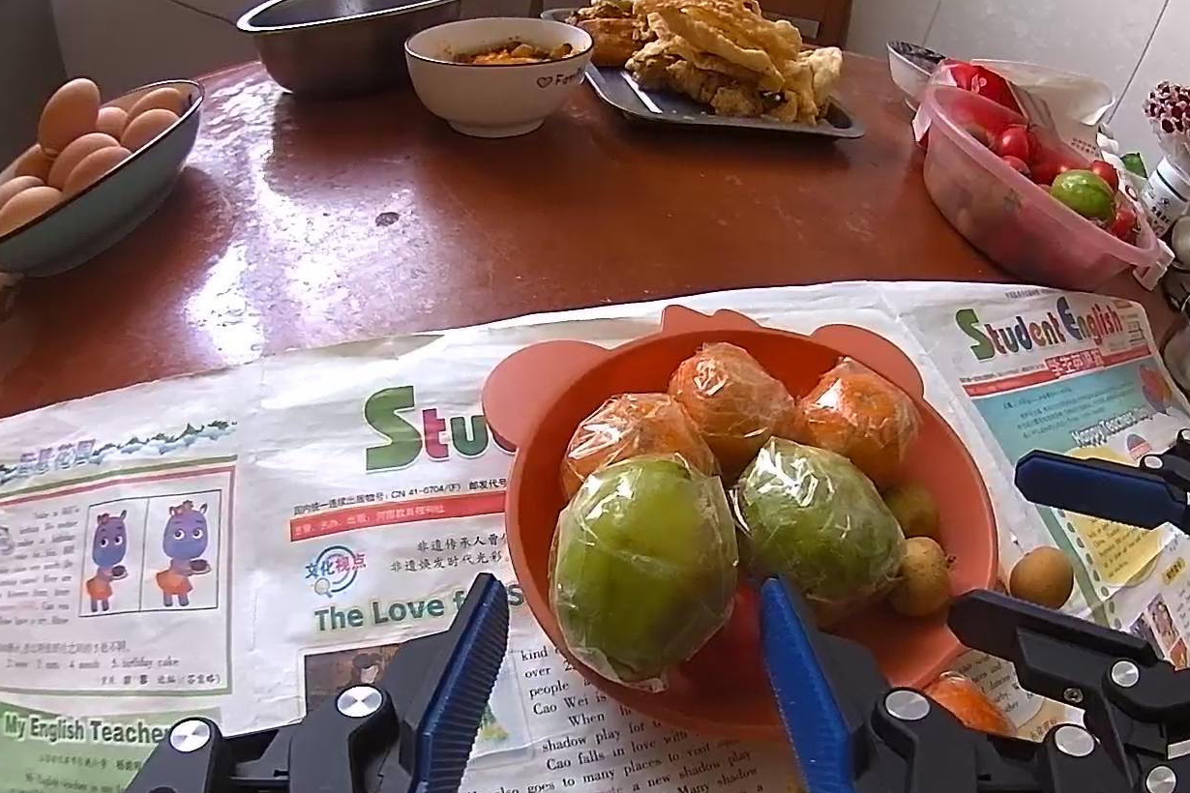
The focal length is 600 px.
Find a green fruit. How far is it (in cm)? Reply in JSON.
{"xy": [643, 555], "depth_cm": 11.6}
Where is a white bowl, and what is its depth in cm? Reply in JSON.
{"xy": [488, 102], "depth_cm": 28.4}
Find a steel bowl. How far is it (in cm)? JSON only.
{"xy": [332, 36], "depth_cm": 28.2}
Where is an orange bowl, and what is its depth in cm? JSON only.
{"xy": [536, 398], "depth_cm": 17.5}
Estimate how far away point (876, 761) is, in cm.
6.7
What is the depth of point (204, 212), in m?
0.254
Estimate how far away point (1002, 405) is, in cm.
25.0
